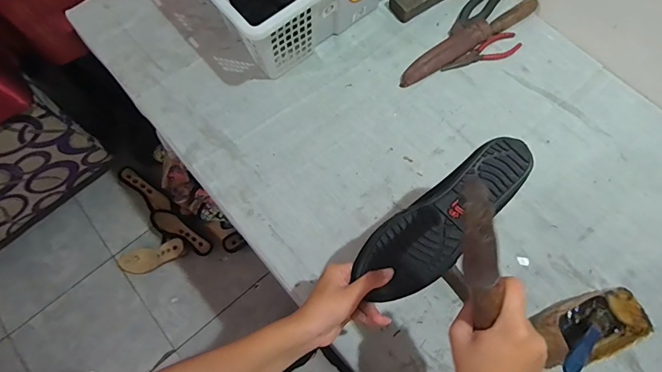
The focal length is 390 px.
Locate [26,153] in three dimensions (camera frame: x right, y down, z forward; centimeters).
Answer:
(-79.7, -8.5, 102.2)

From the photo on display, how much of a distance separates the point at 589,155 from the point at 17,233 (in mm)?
1650

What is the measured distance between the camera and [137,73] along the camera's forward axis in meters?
0.708

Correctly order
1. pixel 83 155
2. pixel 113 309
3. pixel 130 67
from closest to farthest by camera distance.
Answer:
pixel 130 67 < pixel 83 155 < pixel 113 309

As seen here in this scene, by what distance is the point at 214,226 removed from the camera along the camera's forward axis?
51.52 inches

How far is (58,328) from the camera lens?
4.213 feet

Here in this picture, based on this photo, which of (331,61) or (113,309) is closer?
(331,61)

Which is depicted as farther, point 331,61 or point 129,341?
point 129,341

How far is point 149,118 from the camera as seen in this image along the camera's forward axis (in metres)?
0.693

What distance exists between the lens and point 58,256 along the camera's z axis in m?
1.331

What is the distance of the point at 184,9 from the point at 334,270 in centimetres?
61.5

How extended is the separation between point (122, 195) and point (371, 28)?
1.124 meters

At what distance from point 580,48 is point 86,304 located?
1.552 metres

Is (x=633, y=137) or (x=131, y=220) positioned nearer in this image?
(x=633, y=137)

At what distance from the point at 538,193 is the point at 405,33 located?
381mm

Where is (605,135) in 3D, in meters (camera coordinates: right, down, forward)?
(0.468, -0.087, 0.666)

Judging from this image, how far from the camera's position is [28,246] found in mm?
1325

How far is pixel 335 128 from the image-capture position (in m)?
0.683

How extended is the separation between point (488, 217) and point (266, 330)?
0.866 feet

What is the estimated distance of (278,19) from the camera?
567mm

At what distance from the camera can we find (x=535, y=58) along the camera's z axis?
2.367ft

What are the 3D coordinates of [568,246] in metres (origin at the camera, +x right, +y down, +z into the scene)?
(0.372, 0.094, 0.612)

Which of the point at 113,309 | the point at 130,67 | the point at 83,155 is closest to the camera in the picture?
the point at 130,67
